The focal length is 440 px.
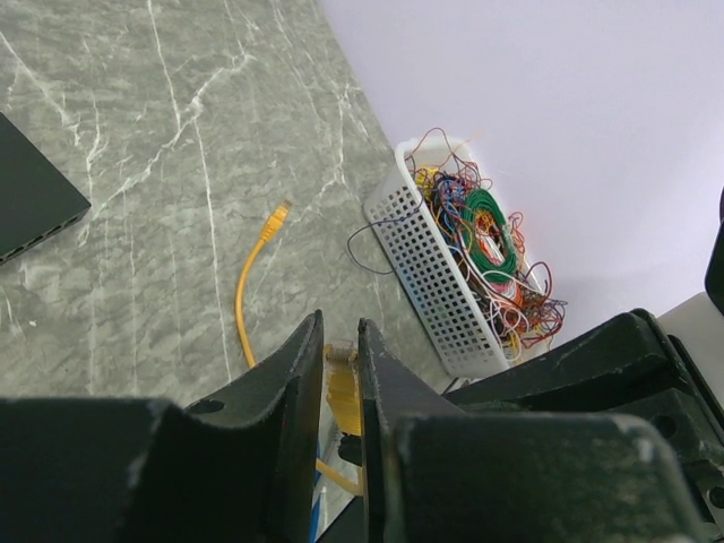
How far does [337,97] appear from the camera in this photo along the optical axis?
69.1 centimetres

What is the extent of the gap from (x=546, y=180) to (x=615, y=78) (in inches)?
6.26

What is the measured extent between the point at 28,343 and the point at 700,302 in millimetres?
364

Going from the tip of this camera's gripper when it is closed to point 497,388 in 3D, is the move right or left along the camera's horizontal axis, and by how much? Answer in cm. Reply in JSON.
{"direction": "right", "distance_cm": 5.9}

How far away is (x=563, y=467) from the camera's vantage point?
0.102ft

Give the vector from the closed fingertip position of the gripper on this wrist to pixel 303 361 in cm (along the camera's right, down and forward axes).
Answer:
(-0.7, 0.2, -4.8)

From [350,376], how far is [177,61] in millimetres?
459

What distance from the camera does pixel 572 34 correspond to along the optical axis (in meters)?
0.609

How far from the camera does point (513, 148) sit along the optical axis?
69.1cm

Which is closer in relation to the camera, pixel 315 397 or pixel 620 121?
pixel 315 397

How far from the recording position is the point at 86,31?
403 millimetres

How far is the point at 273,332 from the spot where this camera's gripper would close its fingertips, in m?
0.294

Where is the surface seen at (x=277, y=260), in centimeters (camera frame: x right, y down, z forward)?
(-8.8, -1.4, 47.0)

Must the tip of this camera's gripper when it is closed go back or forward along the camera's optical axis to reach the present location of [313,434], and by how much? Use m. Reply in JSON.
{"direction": "back", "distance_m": 0.037}

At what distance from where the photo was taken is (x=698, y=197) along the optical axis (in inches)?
22.89

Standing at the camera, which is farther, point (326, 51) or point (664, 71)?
point (326, 51)

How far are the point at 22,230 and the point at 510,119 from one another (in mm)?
638

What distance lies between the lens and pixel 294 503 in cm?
8.3

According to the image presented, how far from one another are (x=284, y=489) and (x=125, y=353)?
0.300 meters

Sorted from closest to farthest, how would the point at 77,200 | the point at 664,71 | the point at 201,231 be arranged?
the point at 77,200 → the point at 201,231 → the point at 664,71

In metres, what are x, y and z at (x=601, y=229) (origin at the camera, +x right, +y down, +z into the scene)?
(0.358, -0.067, 0.654)

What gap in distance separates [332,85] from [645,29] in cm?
43.3

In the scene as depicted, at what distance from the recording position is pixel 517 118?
67.6cm

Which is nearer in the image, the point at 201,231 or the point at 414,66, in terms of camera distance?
the point at 201,231

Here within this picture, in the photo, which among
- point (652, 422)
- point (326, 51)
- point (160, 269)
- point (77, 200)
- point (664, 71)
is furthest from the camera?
point (326, 51)

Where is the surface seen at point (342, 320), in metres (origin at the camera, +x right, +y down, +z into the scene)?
(-0.021, 0.053, 0.507)

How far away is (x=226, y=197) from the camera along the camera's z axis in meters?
0.451
